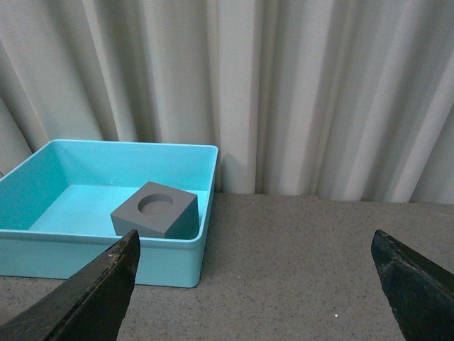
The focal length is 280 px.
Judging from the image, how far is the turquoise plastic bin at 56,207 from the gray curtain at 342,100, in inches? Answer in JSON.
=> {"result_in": 22.0}
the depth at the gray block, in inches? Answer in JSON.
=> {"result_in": 16.2}
